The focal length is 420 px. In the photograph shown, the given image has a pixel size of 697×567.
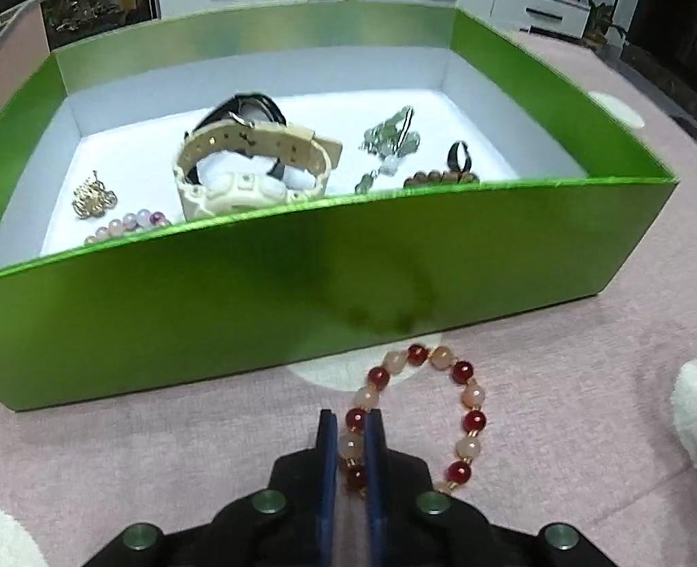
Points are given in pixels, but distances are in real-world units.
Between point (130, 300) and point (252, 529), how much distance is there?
0.07 m

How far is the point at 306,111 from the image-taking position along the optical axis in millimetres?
259

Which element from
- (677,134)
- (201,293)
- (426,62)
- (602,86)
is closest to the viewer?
(201,293)

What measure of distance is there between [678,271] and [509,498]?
0.19 m

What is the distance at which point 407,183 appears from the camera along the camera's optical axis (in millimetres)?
209

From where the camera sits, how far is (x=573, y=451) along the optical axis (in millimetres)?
131

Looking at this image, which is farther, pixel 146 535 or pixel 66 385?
pixel 66 385

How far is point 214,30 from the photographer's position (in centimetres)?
21.5

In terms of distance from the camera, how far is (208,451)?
12.5cm

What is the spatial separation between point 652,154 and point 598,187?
0.06 metres

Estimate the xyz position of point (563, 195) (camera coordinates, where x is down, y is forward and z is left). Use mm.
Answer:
(-27, 111, -64)

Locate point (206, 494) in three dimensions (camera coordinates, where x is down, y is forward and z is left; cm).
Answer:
(6.7, 11.6, 4.6)

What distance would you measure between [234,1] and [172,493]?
175.0cm

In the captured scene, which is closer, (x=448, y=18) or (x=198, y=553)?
(x=198, y=553)

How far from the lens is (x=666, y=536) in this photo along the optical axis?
10.6cm

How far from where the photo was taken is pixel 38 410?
0.411 feet

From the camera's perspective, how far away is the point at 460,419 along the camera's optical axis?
0.14 meters
